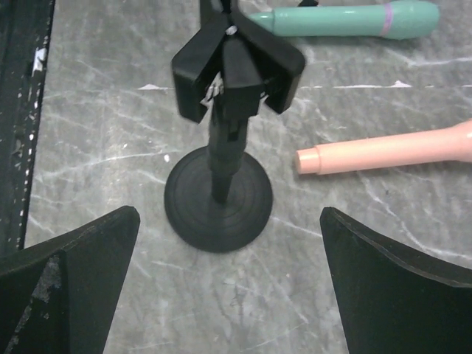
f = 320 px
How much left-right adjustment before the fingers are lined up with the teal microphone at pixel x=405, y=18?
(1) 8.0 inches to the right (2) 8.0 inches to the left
1
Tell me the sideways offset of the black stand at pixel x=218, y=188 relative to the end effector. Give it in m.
0.012 meters to the left
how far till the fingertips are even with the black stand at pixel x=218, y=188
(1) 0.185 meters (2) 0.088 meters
2
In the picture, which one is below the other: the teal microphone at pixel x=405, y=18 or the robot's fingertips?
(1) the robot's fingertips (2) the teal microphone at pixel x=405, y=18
1
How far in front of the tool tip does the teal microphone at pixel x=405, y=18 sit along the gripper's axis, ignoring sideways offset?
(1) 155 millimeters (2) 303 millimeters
2
